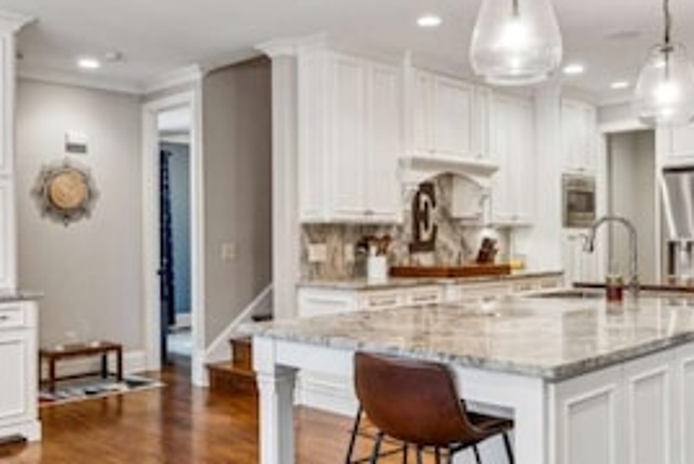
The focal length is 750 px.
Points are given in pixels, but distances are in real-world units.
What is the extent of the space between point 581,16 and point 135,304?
432 cm

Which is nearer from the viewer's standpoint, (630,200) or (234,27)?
(234,27)

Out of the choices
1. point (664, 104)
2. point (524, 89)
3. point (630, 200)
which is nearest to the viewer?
point (664, 104)

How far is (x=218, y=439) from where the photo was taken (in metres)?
4.39

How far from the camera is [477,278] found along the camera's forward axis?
587cm

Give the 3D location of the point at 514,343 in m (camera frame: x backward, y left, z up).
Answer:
(-2.21, -0.49, -0.33)

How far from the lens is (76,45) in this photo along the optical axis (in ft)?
17.6

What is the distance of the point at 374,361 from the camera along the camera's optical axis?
2.12 metres

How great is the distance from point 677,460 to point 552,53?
144 centimetres

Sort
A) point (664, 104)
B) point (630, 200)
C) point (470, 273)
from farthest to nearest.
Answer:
point (630, 200)
point (470, 273)
point (664, 104)

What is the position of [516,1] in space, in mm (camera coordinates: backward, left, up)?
(-2686, -600, 814)

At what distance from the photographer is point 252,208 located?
6.52 meters

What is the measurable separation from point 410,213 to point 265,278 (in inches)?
56.1

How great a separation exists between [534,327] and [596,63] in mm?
4110

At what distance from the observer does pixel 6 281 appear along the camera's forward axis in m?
4.54

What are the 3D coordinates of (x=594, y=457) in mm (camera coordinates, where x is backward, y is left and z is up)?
(-2003, -661, -605)

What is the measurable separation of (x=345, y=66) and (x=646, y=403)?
3.73 m

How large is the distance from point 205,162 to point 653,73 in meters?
3.57

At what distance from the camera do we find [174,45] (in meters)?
5.39

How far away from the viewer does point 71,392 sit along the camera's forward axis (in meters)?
5.64

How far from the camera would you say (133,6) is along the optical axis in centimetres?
450

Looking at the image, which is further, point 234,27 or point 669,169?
point 669,169

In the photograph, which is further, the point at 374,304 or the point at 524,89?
the point at 524,89
